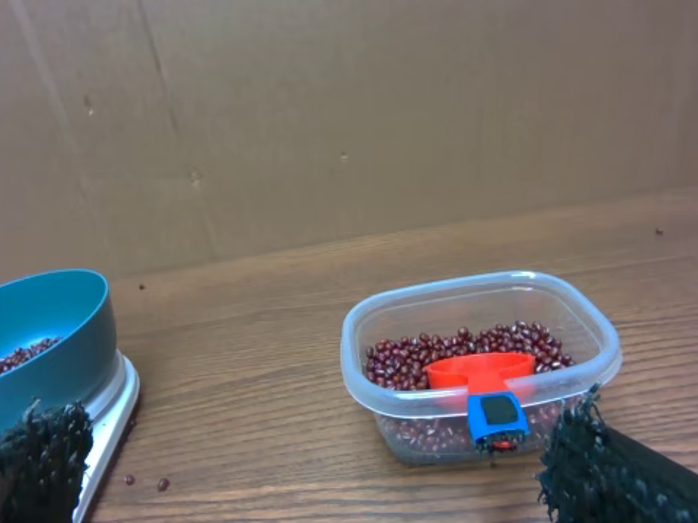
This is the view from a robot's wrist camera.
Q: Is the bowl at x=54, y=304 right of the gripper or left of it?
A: left
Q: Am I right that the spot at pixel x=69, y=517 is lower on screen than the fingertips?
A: yes
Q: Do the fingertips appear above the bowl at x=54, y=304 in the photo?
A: no
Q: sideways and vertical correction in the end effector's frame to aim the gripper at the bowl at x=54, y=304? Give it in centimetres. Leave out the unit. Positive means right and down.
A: (-24.9, 14.5)
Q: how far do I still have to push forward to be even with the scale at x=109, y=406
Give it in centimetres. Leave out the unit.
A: 21.4
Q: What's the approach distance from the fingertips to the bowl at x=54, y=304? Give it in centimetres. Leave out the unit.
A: 30.1
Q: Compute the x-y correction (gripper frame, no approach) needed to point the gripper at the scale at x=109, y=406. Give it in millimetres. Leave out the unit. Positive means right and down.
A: (-169, 187)
